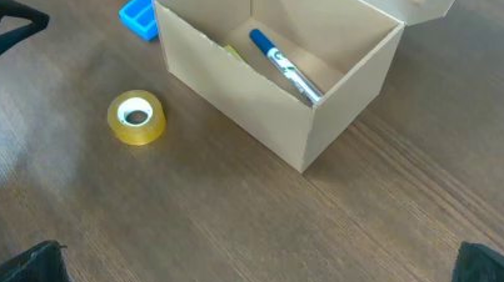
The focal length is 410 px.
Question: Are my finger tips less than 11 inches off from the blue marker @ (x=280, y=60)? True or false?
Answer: False.

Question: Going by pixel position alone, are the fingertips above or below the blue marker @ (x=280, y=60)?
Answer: Below.

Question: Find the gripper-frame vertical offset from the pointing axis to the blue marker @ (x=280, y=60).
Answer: Down 2.4 inches.

